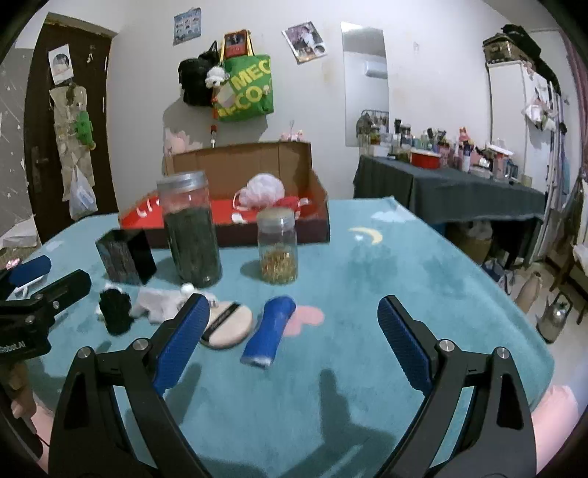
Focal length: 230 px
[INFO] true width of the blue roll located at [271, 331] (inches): 0.8
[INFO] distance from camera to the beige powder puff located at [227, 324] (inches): 7.0
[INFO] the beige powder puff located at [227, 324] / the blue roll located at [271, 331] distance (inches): 1.6
